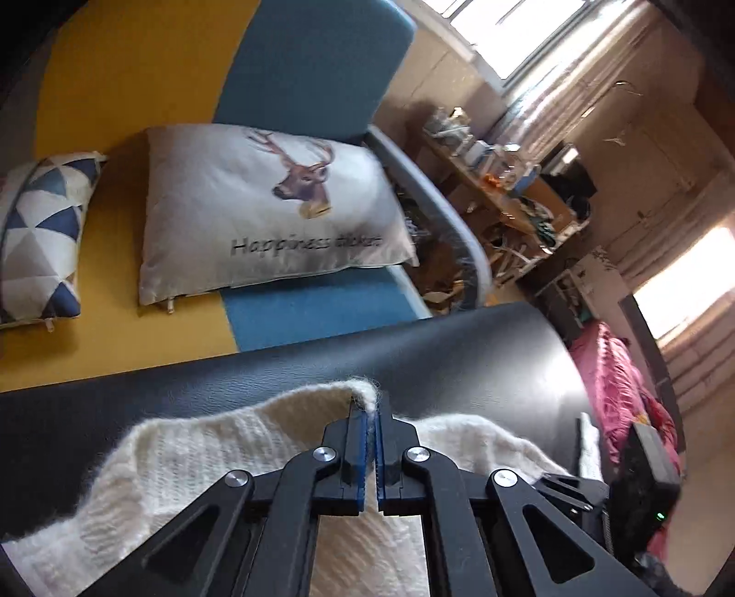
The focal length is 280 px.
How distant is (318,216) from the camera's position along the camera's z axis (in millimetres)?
426

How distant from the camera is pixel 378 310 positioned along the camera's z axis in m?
0.542

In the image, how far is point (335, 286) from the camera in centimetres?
51.3

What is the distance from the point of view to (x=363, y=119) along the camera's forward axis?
54.7 cm

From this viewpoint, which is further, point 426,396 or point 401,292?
point 401,292

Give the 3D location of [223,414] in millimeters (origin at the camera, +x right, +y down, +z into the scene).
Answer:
(-70, 45, 120)

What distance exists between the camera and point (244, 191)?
34.5 centimetres

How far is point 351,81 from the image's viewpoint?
448 mm

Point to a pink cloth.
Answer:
[616, 391]

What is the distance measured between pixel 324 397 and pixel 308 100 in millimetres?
585

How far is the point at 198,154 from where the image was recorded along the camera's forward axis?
309 millimetres

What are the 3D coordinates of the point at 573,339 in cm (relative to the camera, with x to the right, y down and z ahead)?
(180.7, 15.0, 199.3)

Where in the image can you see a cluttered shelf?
(505, 183)

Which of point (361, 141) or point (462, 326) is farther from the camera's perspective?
point (361, 141)

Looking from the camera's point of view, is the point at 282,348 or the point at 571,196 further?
the point at 571,196

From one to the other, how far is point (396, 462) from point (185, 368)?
137 mm

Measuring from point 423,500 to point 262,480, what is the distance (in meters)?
0.044

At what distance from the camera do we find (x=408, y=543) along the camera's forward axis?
12.5 cm

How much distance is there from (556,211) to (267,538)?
6.943ft
